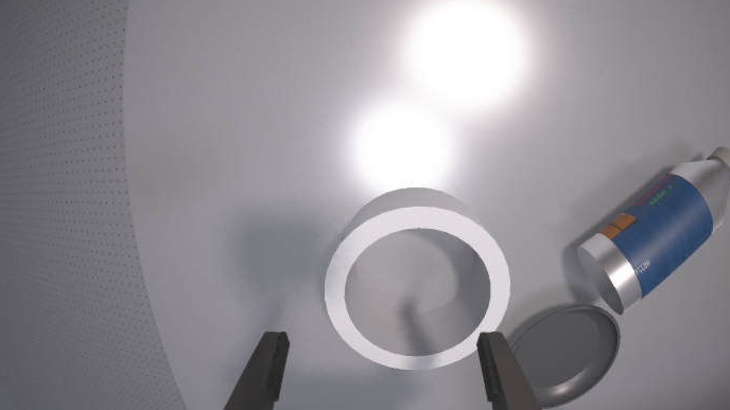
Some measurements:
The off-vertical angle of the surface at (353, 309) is 0°.
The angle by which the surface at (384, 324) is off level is 90°.
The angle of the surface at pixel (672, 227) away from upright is 56°.
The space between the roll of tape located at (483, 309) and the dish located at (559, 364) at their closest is 4.1 cm.
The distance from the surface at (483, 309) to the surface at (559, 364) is 12.2 cm.
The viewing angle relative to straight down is 15°.
